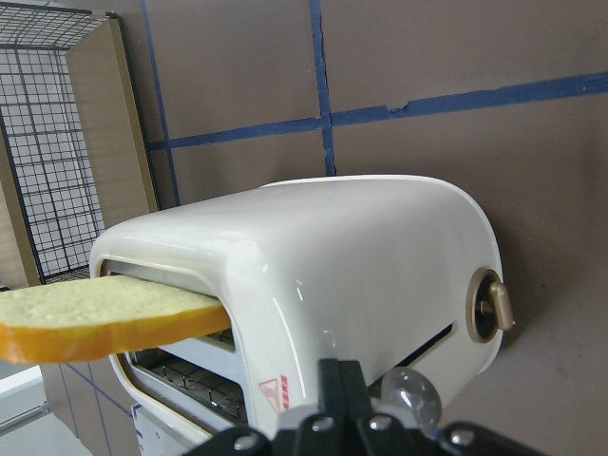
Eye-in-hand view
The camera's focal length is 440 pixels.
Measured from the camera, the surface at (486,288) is 0.231 m away.
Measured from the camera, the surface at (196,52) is 0.427 m away.
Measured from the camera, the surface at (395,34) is 0.279 m away.
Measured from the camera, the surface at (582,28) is 0.210 m away.
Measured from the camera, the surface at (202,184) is 0.473 m away.
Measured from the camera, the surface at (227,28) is 0.387 m away.
